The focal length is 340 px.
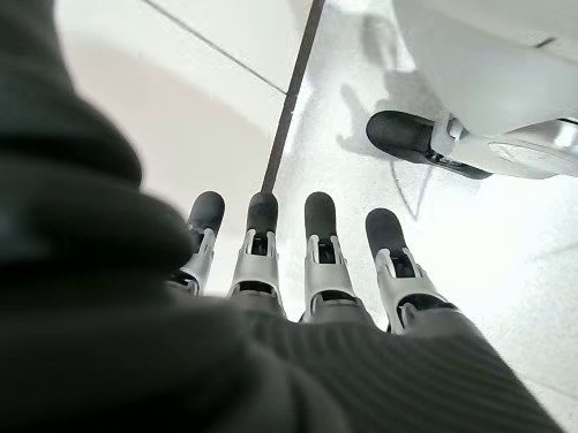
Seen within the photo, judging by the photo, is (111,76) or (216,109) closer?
(111,76)

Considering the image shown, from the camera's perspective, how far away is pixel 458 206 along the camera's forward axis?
52.0cm

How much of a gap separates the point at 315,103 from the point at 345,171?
0.129 meters

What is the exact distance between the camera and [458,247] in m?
0.522

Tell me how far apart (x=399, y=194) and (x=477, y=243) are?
0.124 meters

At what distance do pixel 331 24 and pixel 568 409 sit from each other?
649mm

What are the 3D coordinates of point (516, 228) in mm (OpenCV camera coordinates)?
(307, 15, 494)

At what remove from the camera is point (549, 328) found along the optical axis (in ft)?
1.580

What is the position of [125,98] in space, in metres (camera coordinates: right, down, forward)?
(-0.140, -0.101, 0.277)

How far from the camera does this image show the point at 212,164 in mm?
403

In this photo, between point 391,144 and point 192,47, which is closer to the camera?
point 192,47

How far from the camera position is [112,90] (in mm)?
265

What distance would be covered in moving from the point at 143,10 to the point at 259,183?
28.3 cm

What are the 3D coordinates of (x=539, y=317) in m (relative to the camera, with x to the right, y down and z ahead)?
(0.329, 0.132, 0.486)

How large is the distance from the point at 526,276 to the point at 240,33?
48.6cm

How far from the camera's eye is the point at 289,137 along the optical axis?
1.953ft

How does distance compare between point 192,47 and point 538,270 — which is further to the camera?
point 538,270

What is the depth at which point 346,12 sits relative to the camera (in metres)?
0.569

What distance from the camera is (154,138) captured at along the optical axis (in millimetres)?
315

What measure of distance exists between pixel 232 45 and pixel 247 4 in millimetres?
54

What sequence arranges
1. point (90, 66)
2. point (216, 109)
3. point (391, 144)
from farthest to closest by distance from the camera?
point (391, 144), point (216, 109), point (90, 66)

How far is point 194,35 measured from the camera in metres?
0.328

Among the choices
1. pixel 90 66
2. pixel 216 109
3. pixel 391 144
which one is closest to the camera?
pixel 90 66
